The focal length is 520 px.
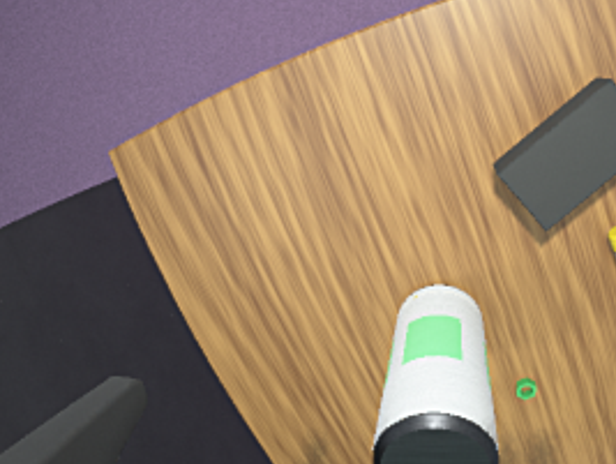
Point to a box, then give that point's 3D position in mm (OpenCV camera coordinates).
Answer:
(573, 151), at (131, -42, 235)

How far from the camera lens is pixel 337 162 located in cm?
30.2

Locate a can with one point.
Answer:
(437, 402)

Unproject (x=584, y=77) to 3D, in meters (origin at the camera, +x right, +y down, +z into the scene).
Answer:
(0.148, -0.088, 0.250)

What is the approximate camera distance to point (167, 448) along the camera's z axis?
69.6 centimetres

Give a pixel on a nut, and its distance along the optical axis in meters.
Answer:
(524, 393), 0.314 meters

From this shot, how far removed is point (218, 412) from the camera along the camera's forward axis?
84.0 cm

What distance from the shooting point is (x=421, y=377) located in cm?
21.6

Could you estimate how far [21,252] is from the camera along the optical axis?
0.589 m

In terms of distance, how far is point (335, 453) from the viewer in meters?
0.371

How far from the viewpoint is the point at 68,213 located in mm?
685

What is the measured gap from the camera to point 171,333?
812mm
